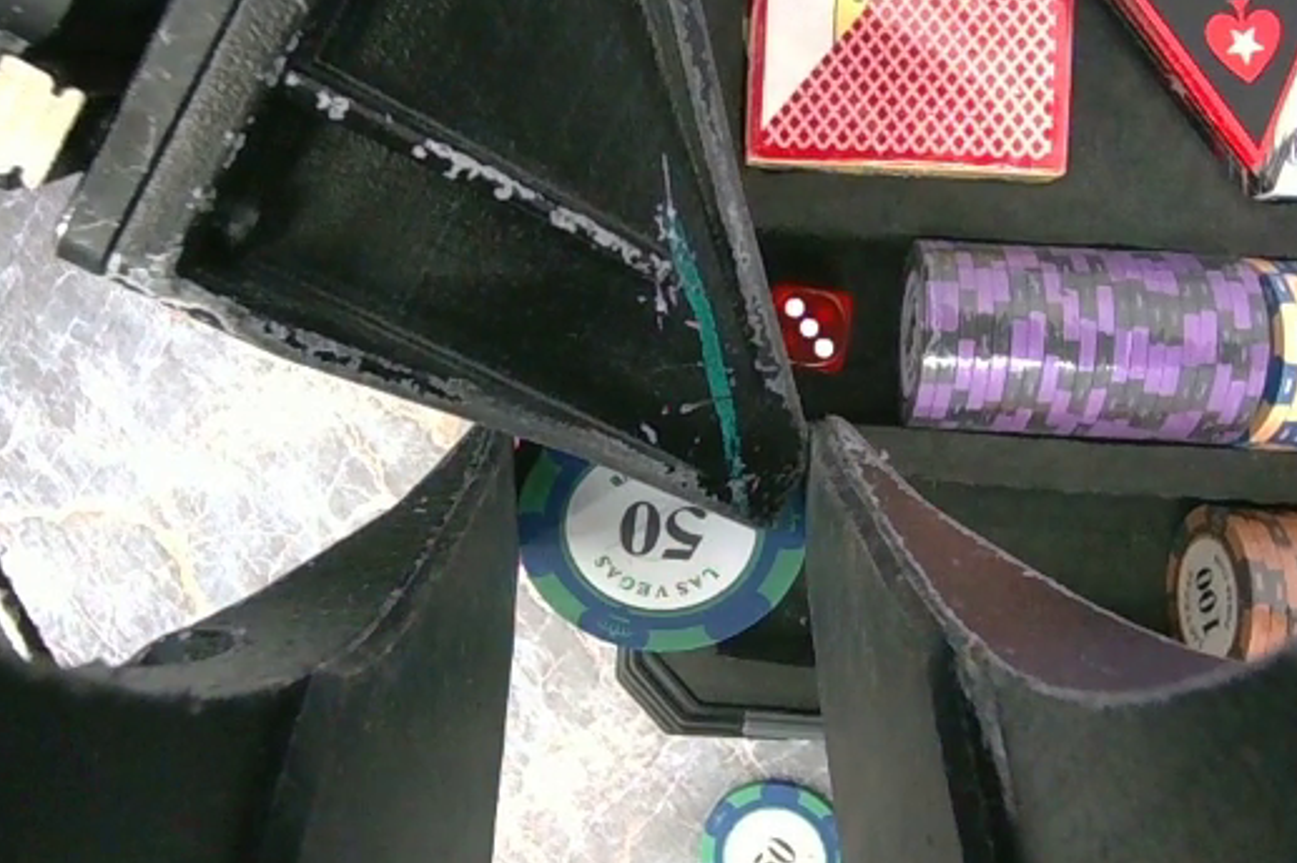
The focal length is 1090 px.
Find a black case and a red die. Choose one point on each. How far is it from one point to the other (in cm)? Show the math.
Black case: at (1077, 505), depth ~ 24.7 cm
Red die: at (811, 309), depth ~ 23.4 cm
Offset in the image plane ~ 7.7 cm
Depth offset = 24.7 - 23.4 = 1.3 cm
Distance = sqrt(offset in the image plane**2 + depth offset**2) = sqrt(7.7**2 + 1.3**2) = 7.8 cm
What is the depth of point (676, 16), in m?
0.113
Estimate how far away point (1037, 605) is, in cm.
8.3
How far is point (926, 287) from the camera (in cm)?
21.4
